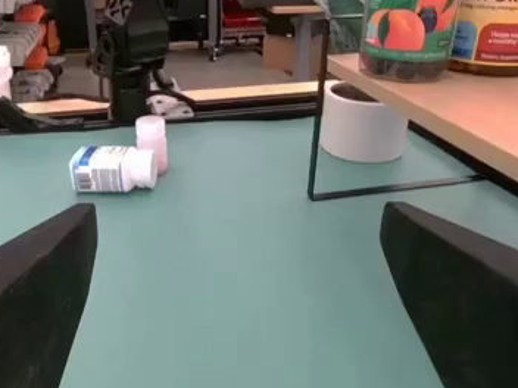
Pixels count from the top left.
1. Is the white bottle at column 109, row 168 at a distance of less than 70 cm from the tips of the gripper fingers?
yes
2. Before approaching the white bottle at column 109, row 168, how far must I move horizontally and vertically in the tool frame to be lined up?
9.3 cm to the left; 13.8 cm down
